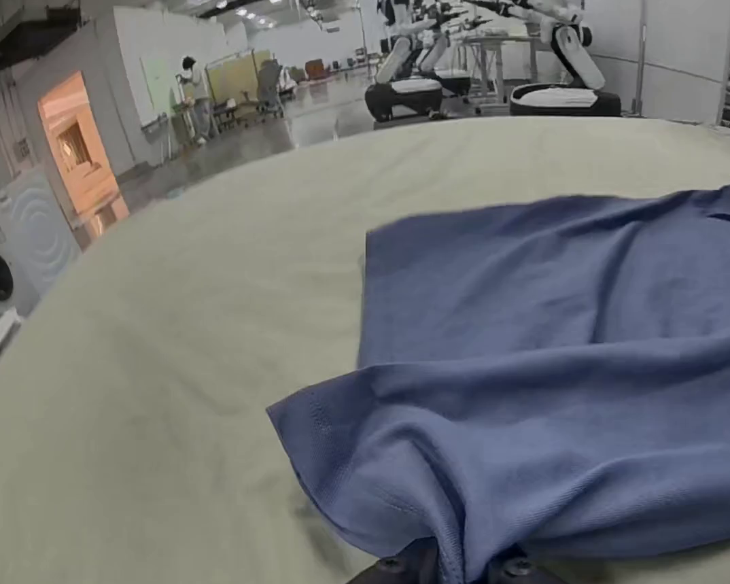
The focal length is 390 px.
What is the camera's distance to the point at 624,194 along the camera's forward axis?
0.378m

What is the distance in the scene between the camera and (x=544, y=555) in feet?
0.341

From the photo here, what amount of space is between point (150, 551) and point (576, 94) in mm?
2766

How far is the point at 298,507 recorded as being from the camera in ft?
0.528

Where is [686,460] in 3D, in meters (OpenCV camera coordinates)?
(0.126, 0.063, 0.105)

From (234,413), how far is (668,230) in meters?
0.391

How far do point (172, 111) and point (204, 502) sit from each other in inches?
313.03

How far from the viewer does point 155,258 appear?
0.541 metres

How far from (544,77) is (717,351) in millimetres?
5129

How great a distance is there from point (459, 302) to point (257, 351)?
14.7cm

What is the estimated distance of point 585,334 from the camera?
0.190m

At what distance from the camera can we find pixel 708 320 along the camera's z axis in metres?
0.171

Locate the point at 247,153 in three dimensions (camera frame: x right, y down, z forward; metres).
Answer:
(-1.383, -1.590, 4.244)

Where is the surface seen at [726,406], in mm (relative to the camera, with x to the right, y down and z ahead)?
(176, 48, 125)

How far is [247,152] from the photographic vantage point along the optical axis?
4362 mm

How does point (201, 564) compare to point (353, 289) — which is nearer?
point (201, 564)

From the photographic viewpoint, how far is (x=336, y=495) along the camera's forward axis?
0.147 metres

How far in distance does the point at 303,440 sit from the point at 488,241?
227 mm

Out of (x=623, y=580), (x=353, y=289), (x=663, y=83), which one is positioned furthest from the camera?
(x=663, y=83)

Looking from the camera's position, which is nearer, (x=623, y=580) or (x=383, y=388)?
(x=623, y=580)

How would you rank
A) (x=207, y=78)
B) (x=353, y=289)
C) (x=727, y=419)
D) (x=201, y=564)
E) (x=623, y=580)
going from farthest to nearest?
(x=207, y=78) > (x=353, y=289) > (x=201, y=564) > (x=727, y=419) > (x=623, y=580)

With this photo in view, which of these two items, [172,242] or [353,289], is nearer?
[353,289]

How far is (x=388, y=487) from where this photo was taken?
13.0 cm
